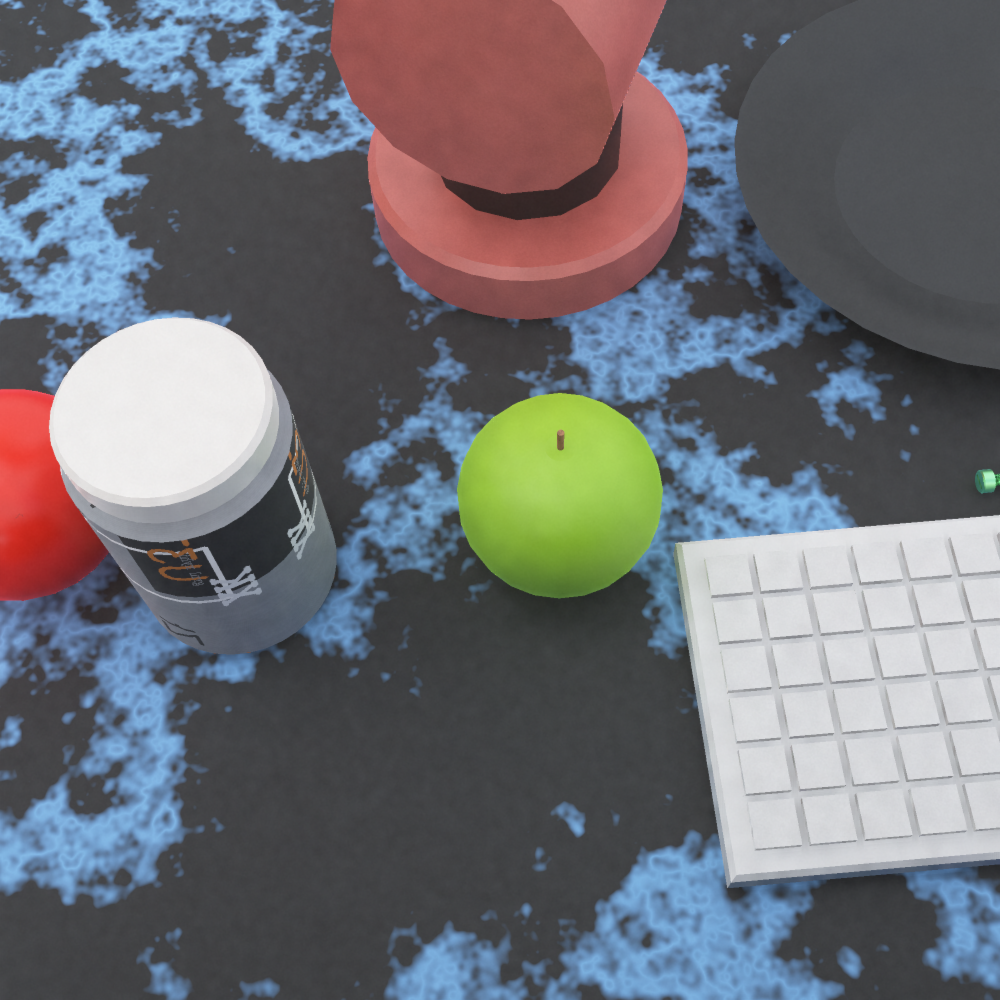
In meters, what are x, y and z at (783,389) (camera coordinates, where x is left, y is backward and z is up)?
(-0.122, -0.531, 0.047)

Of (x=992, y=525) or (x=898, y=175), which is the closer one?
(x=992, y=525)

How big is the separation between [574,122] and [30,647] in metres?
0.290

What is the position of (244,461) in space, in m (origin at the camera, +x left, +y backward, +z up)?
(0.079, -0.381, 0.012)

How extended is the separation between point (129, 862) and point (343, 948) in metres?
0.085

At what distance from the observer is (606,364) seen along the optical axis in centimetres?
54.0

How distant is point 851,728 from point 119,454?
0.880 feet

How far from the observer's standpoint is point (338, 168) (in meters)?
0.599

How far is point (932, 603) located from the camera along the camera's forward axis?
0.464m

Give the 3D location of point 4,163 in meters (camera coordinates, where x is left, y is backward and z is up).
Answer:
(0.243, -0.608, 0.165)

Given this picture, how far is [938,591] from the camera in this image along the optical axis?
1.529ft

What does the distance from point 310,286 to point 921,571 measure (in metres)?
0.293

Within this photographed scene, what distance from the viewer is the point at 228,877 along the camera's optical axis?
0.441 metres

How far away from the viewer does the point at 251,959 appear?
0.428m

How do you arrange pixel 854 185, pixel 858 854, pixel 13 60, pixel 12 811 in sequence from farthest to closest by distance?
pixel 13 60 > pixel 854 185 > pixel 12 811 > pixel 858 854

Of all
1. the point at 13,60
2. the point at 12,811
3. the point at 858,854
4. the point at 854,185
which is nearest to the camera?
the point at 858,854

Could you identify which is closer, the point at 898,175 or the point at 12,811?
the point at 12,811

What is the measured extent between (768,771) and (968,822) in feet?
0.229

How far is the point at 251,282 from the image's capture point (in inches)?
22.35

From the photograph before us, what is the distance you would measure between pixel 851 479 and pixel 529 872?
207mm

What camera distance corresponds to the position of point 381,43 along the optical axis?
44.7 centimetres

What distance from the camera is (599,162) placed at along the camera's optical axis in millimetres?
522
